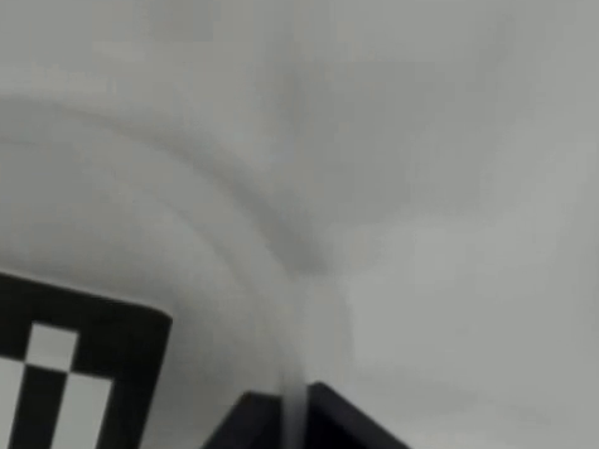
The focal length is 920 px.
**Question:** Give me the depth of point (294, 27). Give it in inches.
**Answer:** Roughly 6 in

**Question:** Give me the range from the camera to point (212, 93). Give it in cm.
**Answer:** Roughly 16 cm

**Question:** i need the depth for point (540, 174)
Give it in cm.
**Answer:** Roughly 18 cm

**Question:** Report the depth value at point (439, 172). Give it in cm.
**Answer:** Roughly 17 cm

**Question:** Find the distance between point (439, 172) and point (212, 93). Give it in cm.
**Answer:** Roughly 4 cm

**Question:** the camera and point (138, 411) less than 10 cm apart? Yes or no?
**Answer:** No

